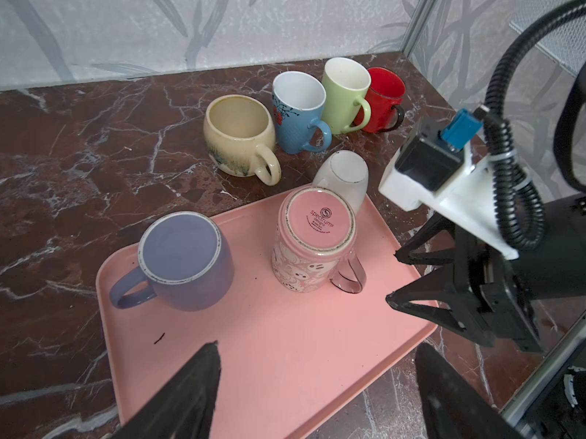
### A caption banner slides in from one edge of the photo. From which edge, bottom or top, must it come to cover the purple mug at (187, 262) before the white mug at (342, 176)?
Bottom

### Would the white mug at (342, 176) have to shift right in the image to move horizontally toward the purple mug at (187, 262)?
No

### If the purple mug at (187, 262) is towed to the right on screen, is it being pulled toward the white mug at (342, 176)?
Yes

